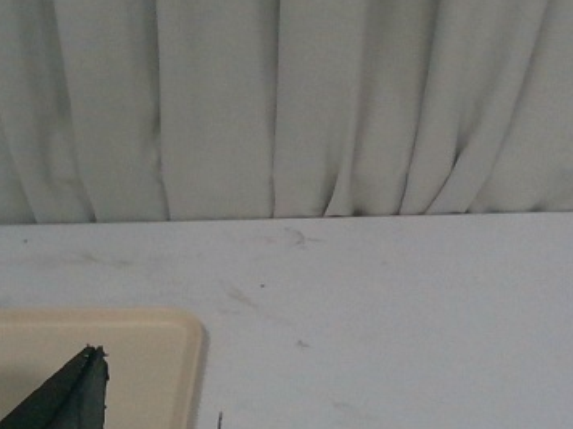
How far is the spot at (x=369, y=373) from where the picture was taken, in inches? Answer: 18.2 inches
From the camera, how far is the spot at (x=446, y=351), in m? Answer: 0.481 meters
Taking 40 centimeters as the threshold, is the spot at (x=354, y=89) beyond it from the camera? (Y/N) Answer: Y
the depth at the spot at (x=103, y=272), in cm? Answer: 56.9 centimeters
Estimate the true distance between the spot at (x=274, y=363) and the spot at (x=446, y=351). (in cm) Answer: 12.9 centimeters
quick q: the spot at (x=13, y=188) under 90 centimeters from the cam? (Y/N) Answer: Y
